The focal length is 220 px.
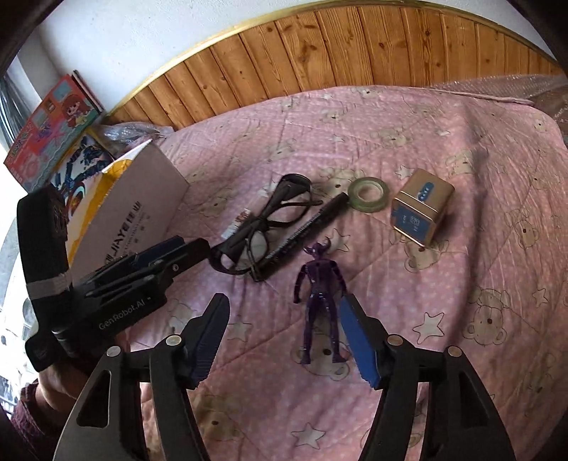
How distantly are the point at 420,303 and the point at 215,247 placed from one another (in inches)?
8.42

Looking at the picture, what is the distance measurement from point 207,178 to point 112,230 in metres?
0.192

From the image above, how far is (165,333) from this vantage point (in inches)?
8.75

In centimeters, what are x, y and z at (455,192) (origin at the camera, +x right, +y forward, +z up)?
(18.6, 17.7, 5.2)

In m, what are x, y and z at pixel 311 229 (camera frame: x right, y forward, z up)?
(0.029, 0.226, 0.011)

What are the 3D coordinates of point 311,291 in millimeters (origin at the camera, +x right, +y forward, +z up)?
(25, 189, -45)

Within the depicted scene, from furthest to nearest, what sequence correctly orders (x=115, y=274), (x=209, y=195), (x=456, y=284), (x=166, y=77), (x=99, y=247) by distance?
1. (x=166, y=77)
2. (x=209, y=195)
3. (x=99, y=247)
4. (x=115, y=274)
5. (x=456, y=284)

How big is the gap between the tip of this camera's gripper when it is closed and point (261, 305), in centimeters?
8.6

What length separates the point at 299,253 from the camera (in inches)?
8.82

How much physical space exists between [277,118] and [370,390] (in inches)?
18.55

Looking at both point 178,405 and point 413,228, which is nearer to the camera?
point 178,405

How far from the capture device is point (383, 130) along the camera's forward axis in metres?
0.289

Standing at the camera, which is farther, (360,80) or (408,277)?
(360,80)

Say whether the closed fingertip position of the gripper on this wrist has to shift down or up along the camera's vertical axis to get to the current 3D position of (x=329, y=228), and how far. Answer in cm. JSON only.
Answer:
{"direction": "up", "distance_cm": 4.9}

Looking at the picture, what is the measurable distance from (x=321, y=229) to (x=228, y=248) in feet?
0.331

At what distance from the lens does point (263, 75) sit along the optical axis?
0.430 metres

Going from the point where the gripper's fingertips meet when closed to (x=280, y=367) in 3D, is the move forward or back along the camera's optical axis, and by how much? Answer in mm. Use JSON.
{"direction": "forward", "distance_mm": 40}

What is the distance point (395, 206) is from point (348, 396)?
0.169m

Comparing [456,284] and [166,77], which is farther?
[166,77]

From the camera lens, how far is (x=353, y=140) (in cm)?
29.4

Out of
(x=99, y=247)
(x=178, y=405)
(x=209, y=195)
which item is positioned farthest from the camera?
(x=209, y=195)

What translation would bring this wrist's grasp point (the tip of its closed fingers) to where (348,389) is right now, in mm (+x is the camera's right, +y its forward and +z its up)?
(51, 12, -84)

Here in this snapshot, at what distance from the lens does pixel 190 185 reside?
14.76 inches

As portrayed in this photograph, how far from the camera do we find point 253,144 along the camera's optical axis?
0.375m

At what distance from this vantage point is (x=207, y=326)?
84 millimetres

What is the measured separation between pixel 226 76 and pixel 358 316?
614 mm

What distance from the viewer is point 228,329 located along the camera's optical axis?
0.668 feet
